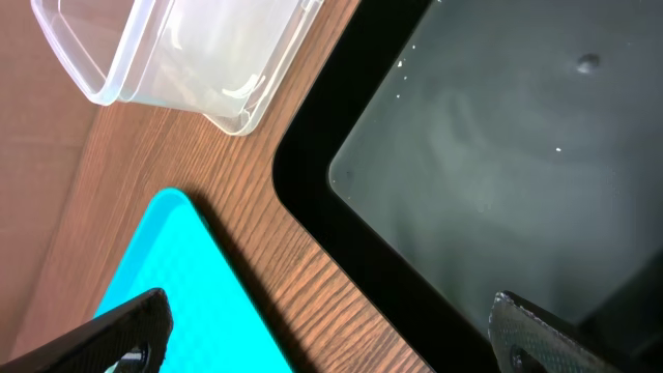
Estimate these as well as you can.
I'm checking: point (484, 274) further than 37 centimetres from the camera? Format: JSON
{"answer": false}

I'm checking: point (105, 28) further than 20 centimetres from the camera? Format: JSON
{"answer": true}

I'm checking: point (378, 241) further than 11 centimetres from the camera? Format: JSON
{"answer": true}

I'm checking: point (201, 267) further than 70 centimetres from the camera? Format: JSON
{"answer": false}

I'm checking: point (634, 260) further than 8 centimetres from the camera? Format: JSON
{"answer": true}

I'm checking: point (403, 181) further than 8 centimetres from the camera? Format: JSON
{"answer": true}

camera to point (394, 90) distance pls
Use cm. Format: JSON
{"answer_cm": 19.5}

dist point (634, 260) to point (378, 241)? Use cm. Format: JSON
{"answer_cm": 11.1}

